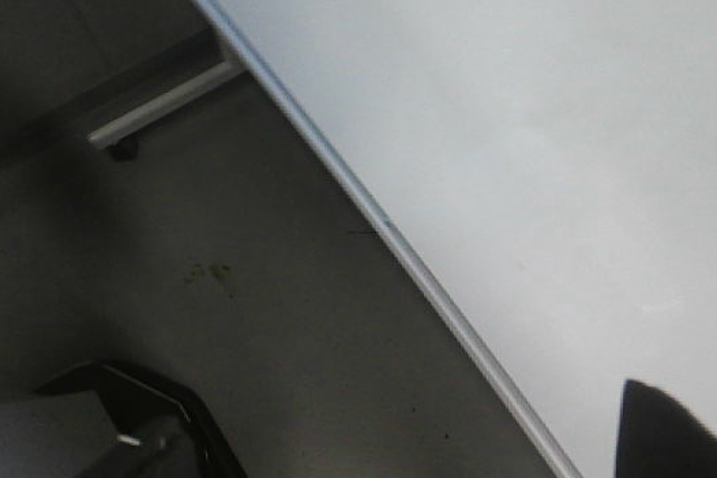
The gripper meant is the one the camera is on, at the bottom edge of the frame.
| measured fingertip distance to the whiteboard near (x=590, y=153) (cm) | 28 |
